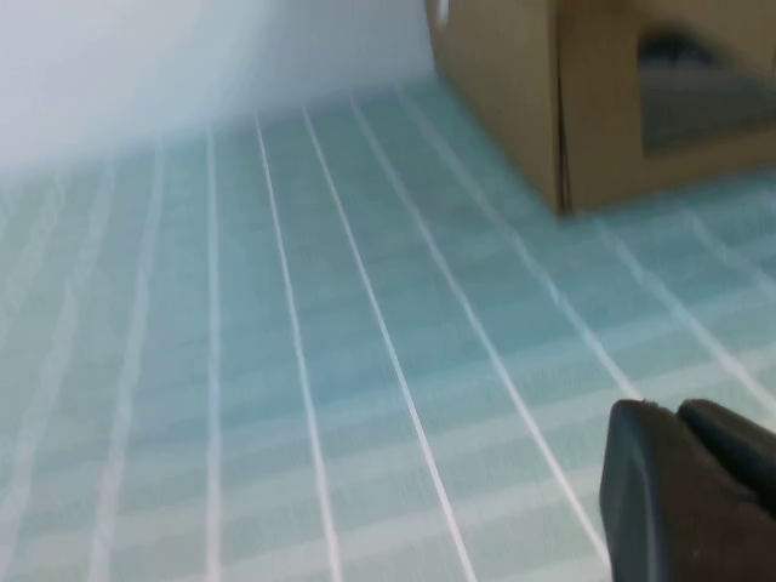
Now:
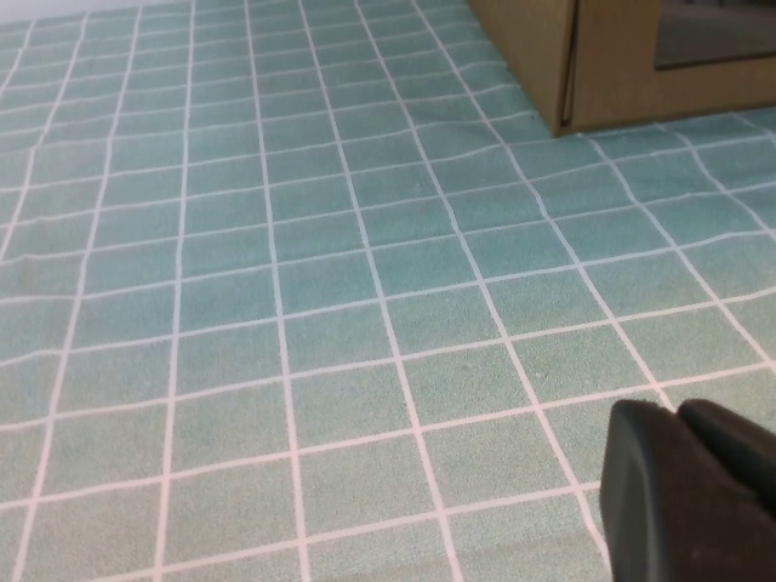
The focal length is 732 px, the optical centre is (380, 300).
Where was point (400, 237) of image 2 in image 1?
[419, 327]
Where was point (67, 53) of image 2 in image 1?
[95, 188]
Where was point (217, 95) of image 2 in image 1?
[237, 210]
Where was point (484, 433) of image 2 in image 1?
[516, 514]
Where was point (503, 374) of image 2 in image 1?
[530, 452]
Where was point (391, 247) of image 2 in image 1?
[410, 338]
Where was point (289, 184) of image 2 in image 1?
[309, 287]
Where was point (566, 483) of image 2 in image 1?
[602, 557]
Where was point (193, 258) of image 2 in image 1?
[224, 366]
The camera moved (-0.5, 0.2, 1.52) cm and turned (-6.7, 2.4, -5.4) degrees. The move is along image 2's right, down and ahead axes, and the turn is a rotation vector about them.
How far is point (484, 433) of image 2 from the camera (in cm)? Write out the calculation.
Match in image 1: (516, 514)
Lens distortion: small
With the camera's turn undone = (516, 514) rotated by (6.7, -2.4, 5.4) degrees = (465, 433)
Parallax in x = 465 - 484 = -19 px
Pixels from centre = 465 - 380 = 85 px
Depth = (focal length · move right - pixels from centre · move ahead) / parallax = (732 · (-0.5) - 85 · 1.52) / (-19) = (-366 - 129.2) / (-19) = -495.2 / (-19) = 26.1 cm
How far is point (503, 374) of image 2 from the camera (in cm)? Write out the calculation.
Match in image 1: (530, 452)
Lens distortion: small
With the camera's turn undone = (530, 452) rotated by (6.7, -2.4, 5.4) degrees = (485, 375)
Parallax in x = 485 - 503 = -18 px
Pixels from centre = 485 - 380 = 105 px
Depth = (focal length · move right - pixels from centre · move ahead) / parallax = (732 · (-0.5) - 105 · 1.52) / (-18) = (-366 - 159.6) / (-18) = -525.6 / (-18) = 29.2 cm
